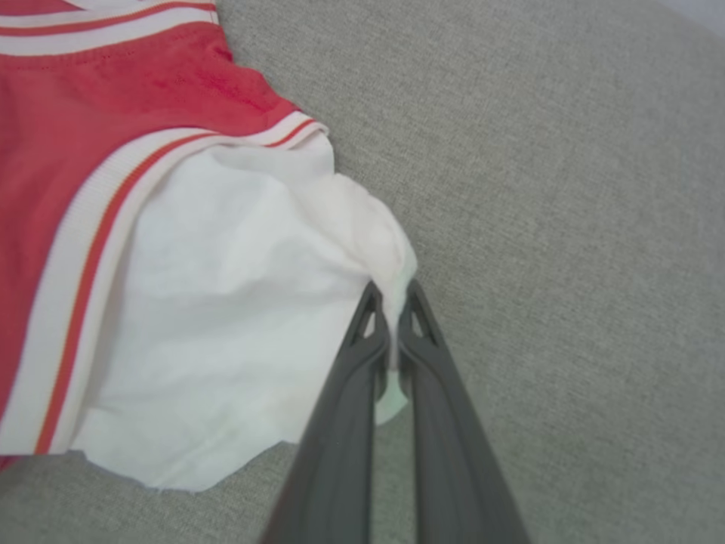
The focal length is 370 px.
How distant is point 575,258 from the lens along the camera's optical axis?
0.526 feet

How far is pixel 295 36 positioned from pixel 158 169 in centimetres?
9.2

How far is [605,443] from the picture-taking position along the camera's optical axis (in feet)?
0.48

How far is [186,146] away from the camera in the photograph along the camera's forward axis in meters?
0.14

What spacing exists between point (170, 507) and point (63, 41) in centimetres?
19.0

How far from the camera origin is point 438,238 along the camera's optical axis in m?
0.16

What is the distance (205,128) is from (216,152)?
2.3cm

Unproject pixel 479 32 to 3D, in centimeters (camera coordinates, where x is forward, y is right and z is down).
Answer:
(18.2, 6.0, -12.4)

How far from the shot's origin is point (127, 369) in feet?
0.42

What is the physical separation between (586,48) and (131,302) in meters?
0.25

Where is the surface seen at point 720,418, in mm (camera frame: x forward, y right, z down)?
(153, 165, 68)

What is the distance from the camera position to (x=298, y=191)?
135 millimetres

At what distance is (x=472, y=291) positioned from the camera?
153 millimetres

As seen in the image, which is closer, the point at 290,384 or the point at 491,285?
the point at 290,384

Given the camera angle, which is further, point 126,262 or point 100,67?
point 100,67

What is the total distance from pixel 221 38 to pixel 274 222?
0.325 feet

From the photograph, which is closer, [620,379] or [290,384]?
[290,384]

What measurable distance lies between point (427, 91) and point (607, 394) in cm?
15.8

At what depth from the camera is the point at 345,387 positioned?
0.07 meters

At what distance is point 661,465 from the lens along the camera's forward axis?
0.483 ft

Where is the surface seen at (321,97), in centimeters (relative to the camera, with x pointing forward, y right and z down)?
(16.4, -1.8, -7.8)
